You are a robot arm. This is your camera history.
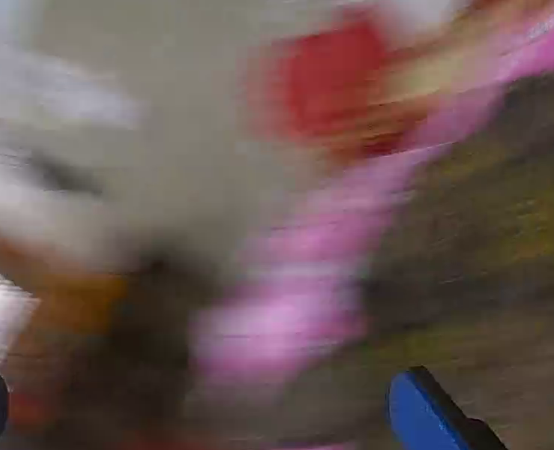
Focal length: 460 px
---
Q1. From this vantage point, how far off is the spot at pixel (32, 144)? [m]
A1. 1.99 m

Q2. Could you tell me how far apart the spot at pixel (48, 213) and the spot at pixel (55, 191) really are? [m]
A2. 0.18 m

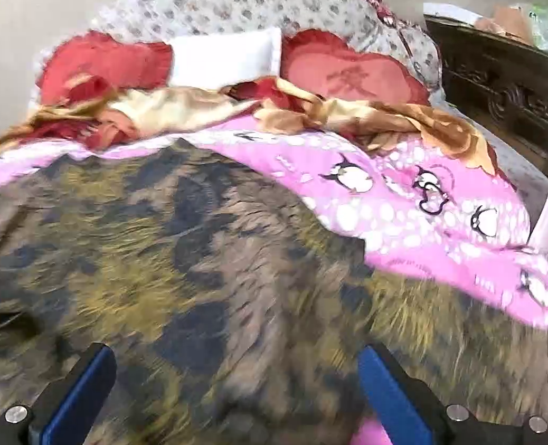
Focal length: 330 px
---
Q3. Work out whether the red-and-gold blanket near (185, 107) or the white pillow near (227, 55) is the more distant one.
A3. the white pillow

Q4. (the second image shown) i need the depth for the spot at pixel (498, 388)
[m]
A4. 0.16 m

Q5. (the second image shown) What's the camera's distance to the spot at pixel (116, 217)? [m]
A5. 0.26 m

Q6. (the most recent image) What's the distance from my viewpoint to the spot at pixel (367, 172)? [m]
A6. 0.32 m

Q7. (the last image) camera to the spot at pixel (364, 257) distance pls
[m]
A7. 0.24 m

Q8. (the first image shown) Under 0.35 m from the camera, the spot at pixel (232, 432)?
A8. no

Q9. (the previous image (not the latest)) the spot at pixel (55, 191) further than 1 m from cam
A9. yes

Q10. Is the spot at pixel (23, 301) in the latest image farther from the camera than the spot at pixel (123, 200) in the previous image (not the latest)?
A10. no

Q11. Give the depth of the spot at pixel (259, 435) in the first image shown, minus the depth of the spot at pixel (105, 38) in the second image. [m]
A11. -0.17 m

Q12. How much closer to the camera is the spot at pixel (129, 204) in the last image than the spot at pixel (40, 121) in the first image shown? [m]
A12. 1.63 m

